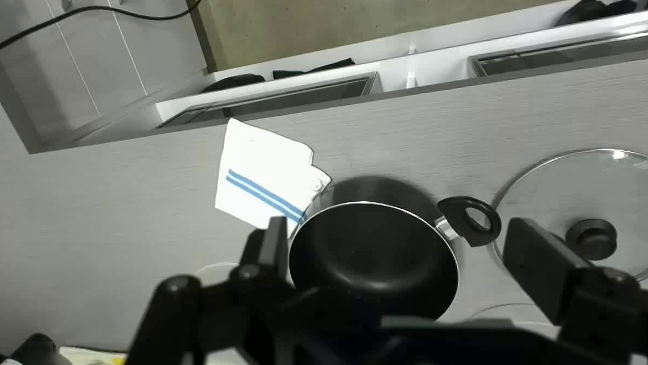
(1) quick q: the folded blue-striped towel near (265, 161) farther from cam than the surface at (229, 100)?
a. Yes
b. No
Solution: b
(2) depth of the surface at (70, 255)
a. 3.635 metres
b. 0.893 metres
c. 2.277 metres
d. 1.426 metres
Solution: b
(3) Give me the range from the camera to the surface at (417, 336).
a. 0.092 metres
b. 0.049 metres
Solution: a
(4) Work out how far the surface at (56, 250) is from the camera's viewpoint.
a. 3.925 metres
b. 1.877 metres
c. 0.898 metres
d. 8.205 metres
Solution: c
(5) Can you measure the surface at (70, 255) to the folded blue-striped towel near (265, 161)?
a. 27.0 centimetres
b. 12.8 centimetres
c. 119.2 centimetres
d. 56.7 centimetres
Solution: d
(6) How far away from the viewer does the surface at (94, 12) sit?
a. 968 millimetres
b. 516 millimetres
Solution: a
